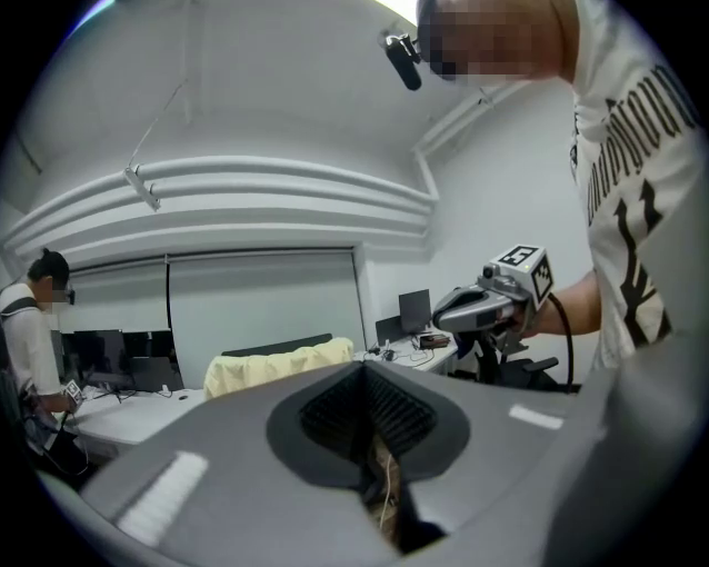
Straight-line distance, the surface at (x=470, y=179) to the surface at (x=365, y=245): 1.41 m.
The yellow garment at (x=277, y=362) has a depth from the camera of 0.26 m.
Seen from the camera, the surface at (x=247, y=250) lies at a depth of 1.28 m.
When the surface at (x=365, y=245) and the surface at (x=230, y=387) are compared by camera distance, the farther is the surface at (x=365, y=245).
From the lens, the surface at (x=470, y=179) is about 1.44 m away.
The surface at (x=268, y=224) sits 1.24 m from the camera.
